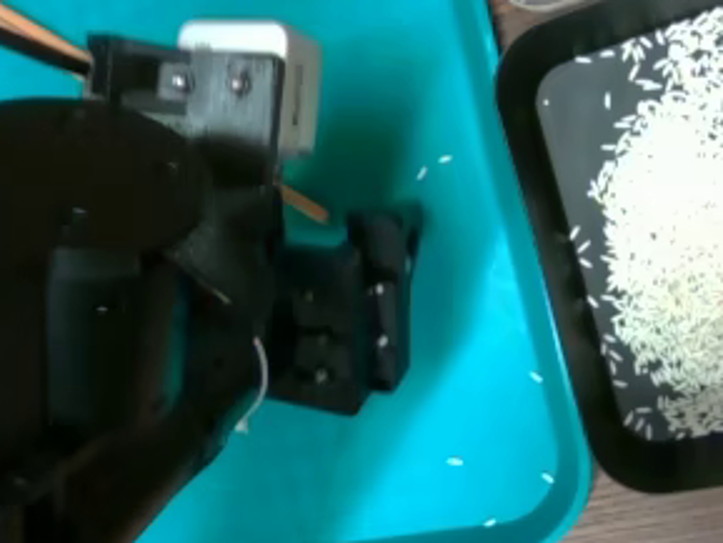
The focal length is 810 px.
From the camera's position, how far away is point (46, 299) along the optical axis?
152 millimetres

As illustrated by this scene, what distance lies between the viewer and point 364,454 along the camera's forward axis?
386mm

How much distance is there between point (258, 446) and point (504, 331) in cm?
13.9

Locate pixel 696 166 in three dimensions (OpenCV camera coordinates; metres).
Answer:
(0.134, -0.042, 0.325)

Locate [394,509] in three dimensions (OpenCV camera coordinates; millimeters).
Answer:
(16, 114, 383)

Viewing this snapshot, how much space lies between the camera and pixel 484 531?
366 millimetres

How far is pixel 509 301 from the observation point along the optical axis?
357 mm

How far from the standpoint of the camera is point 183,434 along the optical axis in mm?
220

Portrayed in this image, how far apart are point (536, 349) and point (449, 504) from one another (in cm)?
8.5

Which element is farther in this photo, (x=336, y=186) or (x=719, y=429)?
(x=336, y=186)

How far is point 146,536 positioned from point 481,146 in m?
0.27

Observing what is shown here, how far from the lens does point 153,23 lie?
1.349 ft

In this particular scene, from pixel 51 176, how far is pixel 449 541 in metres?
0.27

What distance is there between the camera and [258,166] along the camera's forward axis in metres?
0.24

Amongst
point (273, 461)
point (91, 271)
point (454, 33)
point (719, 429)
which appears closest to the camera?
point (91, 271)

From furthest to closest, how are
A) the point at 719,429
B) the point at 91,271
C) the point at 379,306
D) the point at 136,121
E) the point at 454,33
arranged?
1. the point at 454,33
2. the point at 719,429
3. the point at 379,306
4. the point at 136,121
5. the point at 91,271

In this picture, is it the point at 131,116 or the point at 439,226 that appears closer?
the point at 131,116

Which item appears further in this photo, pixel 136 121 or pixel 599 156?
pixel 599 156

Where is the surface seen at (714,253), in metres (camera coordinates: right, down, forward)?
(0.141, -0.007, 0.324)

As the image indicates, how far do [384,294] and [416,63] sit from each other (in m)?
0.13

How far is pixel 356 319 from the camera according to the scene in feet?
0.88

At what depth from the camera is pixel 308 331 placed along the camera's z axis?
0.28 meters
